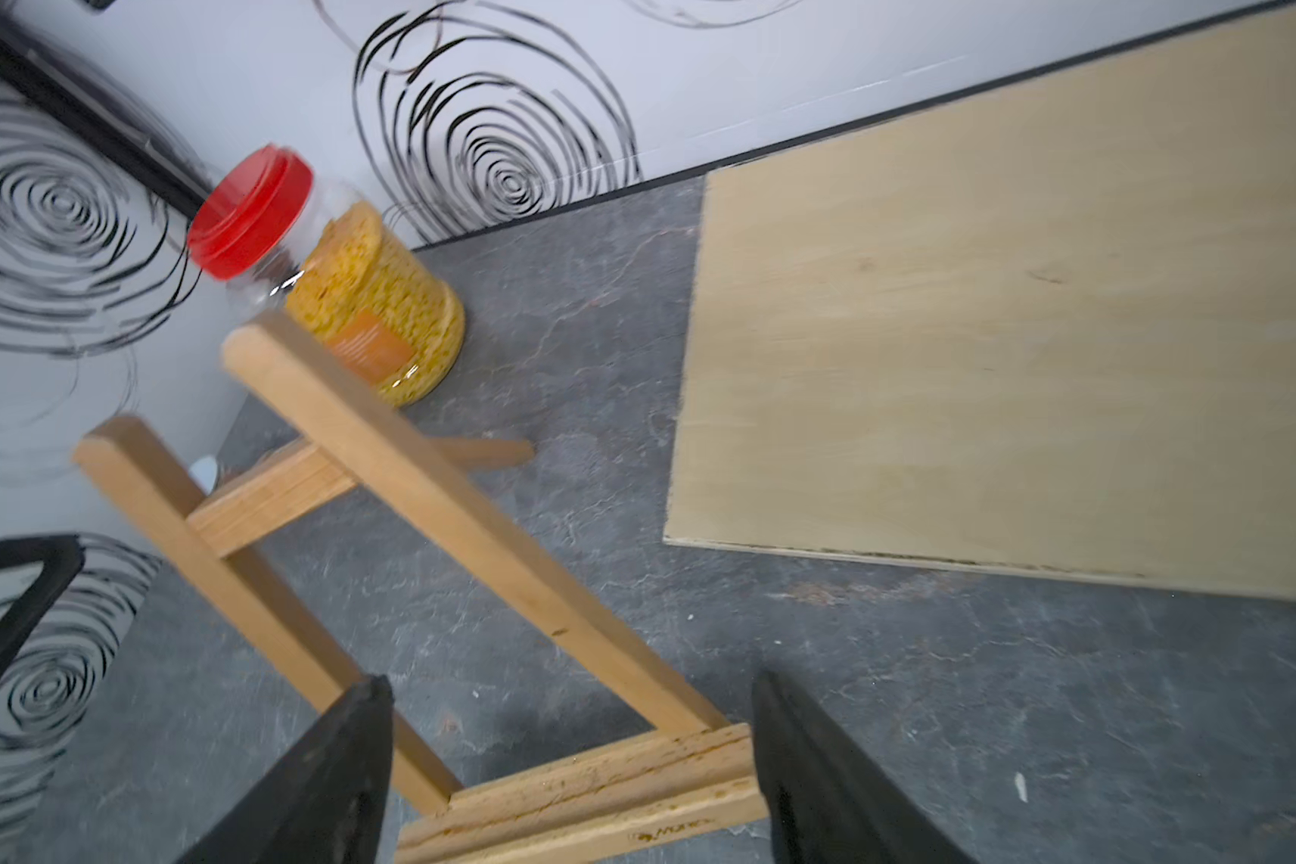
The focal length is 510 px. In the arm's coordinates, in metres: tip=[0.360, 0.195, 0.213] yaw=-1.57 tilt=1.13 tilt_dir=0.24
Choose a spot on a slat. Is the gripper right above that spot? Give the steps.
Slat: at (297, 477)
Spot straight below the gripper: (764, 754)
Gap right in the picture ~ -0.096 m
Gap up in the picture ~ 0.062 m
Picture right, in the arm's axes = (cos(yaw), sin(yaw)) = (cos(-1.57), sin(-1.57)) = (0.001, -1.000)
Picture up, in the arm's axes = (-sin(yaw), cos(yaw)) = (1.000, 0.001)
Move = gap right * picture right + gap up * picture up = -0.096 * (0.001, -1.000) + 0.062 * (1.000, 0.001) = (0.062, 0.096) m
Target = tip + move = (0.360, 0.195) + (0.062, 0.096) = (0.422, 0.291) m
Length of the move = sqrt(0.062**2 + 0.096**2) = 0.114 m
Lined up (within 0.02 m)? 0.114 >= 0.02, so no
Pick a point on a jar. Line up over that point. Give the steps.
Jar: at (297, 244)
Spot straight below the gripper: (764, 754)
Gap right in the picture ~ -0.247 m
Gap up in the picture ~ 0.293 m
Picture right, in the arm's axes = (cos(yaw), sin(yaw)) = (cos(-1.57), sin(-1.57)) = (0.001, -1.000)
Picture up, in the arm's axes = (-sin(yaw), cos(yaw)) = (1.000, 0.001)
Move = gap right * picture right + gap up * picture up = -0.247 * (0.001, -1.000) + 0.293 * (1.000, 0.001) = (0.293, 0.247) m
Target = tip + move = (0.360, 0.195) + (0.293, 0.247) = (0.653, 0.442) m
Length of the move = sqrt(0.293**2 + 0.247**2) = 0.383 m
Lined up already (within 0.02 m)? 0.383 >= 0.02, so no
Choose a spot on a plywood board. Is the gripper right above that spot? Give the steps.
Plywood board: at (999, 364)
Spot straight below the gripper: (764, 754)
Gap right in the picture ~ 0.153 m
Gap up in the picture ~ 0.157 m
Picture right, in the arm's axes = (cos(yaw), sin(yaw)) = (cos(-1.57), sin(-1.57)) = (0.001, -1.000)
Picture up, in the arm's axes = (-sin(yaw), cos(yaw)) = (1.000, 0.001)
Move = gap right * picture right + gap up * picture up = 0.153 * (0.001, -1.000) + 0.157 * (1.000, 0.001) = (0.157, -0.153) m
Target = tip + move = (0.360, 0.195) + (0.157, -0.153) = (0.517, 0.042) m
Length of the move = sqrt(0.157**2 + (-0.153)**2) = 0.219 m
Lined up (within 0.02 m)? 0.219 >= 0.02, so no
